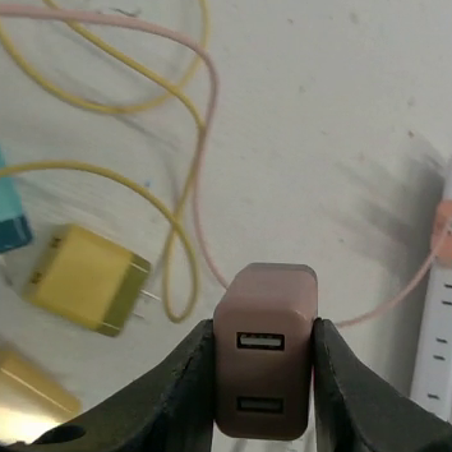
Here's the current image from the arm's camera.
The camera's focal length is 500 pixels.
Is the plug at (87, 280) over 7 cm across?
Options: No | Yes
No
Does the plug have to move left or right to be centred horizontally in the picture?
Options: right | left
right
